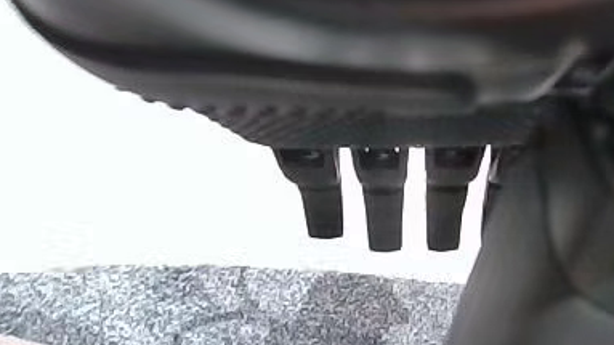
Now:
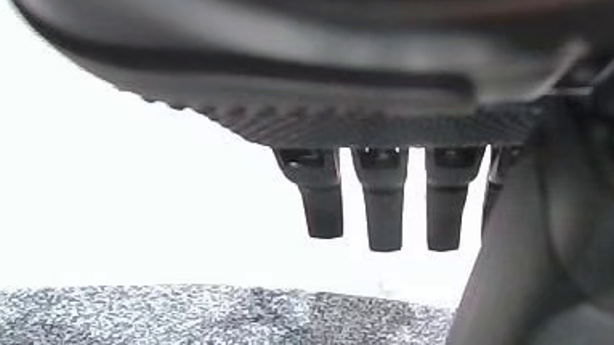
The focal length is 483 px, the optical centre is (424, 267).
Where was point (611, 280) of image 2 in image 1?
on the gripper
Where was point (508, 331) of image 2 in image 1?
on the gripper
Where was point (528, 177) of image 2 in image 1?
on the gripper
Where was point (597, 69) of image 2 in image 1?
on the gripper
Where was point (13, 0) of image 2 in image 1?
on the gripper
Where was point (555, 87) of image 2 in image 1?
on the gripper
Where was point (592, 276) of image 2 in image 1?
on the gripper
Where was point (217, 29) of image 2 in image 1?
on the gripper
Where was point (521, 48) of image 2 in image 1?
on the gripper
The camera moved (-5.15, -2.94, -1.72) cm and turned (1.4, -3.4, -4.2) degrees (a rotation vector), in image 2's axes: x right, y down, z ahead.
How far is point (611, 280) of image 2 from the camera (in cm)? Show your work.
Same point in image 1: it moves with the camera, so can't triangulate
Estimated depth: about 5.0 cm
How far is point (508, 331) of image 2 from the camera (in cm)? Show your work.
Same point in image 1: it moves with the camera, so can't triangulate
Estimated depth: about 5.7 cm
